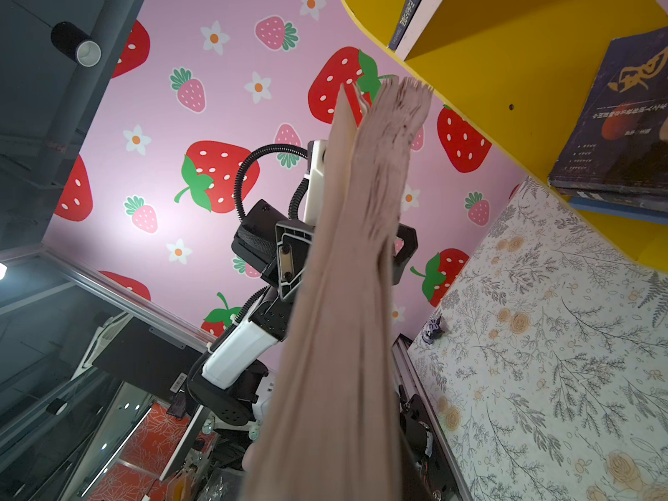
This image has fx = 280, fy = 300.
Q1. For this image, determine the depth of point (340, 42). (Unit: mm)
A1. Looks like 658 mm.

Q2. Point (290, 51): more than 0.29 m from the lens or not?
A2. yes

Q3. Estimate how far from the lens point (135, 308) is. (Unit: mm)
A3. The depth is 778 mm.

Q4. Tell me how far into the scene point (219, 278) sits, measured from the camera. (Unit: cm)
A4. Close to 78.7 cm.

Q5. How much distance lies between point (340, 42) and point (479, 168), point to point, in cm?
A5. It comes to 45.7 cm.

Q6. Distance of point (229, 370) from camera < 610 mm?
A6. yes

